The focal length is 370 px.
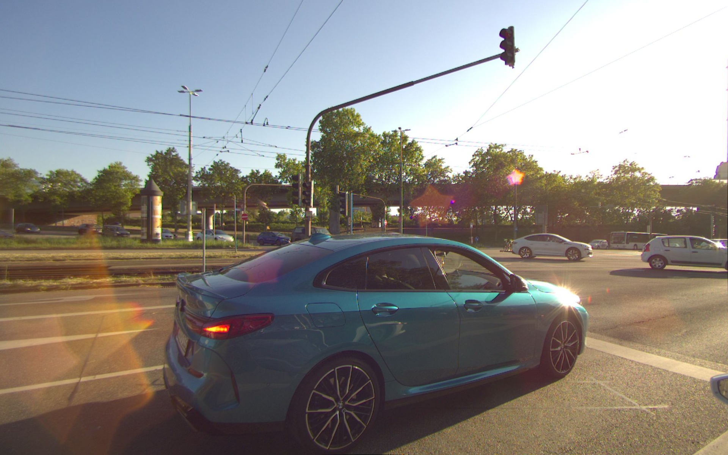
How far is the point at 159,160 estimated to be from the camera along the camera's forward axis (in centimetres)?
6681

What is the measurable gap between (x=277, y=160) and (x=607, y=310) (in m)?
51.3

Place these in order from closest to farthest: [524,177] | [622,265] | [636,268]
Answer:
[636,268]
[622,265]
[524,177]

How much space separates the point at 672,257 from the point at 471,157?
60373 millimetres

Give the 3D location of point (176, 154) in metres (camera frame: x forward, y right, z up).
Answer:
(69.01, -35.13, 13.48)

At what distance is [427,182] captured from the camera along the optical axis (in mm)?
76104

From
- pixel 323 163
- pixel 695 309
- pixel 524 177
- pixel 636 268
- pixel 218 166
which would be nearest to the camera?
pixel 695 309

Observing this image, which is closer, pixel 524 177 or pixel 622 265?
pixel 622 265

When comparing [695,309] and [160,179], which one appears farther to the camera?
[160,179]

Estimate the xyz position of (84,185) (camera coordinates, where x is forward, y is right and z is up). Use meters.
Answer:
(79.49, -60.03, 9.20)

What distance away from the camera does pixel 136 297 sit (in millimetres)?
7769

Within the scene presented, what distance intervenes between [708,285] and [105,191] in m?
89.1

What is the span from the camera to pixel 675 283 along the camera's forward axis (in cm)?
1119

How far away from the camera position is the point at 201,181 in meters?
73.8

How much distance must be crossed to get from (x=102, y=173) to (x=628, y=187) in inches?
4255

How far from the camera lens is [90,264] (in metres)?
15.2

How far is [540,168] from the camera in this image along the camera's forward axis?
258 feet

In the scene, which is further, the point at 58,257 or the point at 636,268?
the point at 58,257

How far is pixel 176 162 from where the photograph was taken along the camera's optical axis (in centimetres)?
6925

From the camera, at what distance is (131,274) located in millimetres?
11389

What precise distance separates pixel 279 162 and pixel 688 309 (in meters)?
50.1

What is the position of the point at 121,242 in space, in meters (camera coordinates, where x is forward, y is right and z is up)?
(27.80, -18.27, -0.89)

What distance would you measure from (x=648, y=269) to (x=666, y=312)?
9.98m
